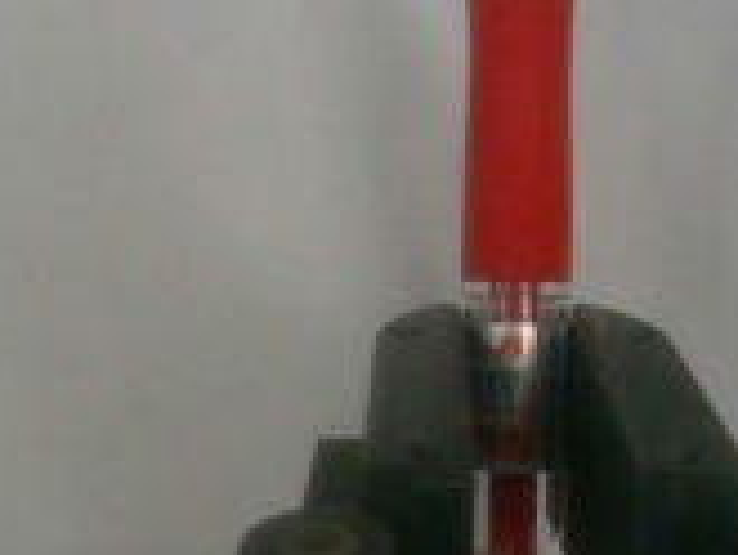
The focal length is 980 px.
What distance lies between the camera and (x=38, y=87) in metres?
0.157

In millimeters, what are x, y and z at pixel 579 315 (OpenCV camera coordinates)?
(21, 4, 94)

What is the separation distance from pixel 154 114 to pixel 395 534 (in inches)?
4.01

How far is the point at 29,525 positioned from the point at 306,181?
66 mm

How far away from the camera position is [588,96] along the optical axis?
0.148 m

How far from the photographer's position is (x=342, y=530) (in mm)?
69

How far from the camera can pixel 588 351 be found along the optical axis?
3.42 inches

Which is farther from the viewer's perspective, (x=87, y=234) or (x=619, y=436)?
(x=87, y=234)

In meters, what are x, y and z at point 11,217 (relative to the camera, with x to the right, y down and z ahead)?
(-0.055, -0.009, 0.154)

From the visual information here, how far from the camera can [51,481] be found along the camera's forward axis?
0.148 meters

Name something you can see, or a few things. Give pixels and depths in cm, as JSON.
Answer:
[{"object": "red pen", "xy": [516, 118], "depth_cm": 8.6}]

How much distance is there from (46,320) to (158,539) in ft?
0.123

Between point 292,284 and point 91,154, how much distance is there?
0.124 ft

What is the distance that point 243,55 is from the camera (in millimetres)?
155

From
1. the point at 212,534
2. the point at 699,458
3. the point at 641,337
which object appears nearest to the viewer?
the point at 699,458

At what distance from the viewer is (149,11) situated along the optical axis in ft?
0.516

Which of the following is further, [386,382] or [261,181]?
[261,181]

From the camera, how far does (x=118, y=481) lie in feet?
0.481
